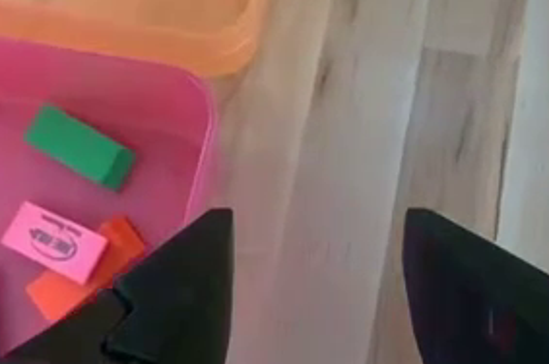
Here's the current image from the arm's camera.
width (the paler pink eraser @ (45, 239)) (cm): 2.0
the green eraser @ (63, 136) z distance from camera (cm): 27.8
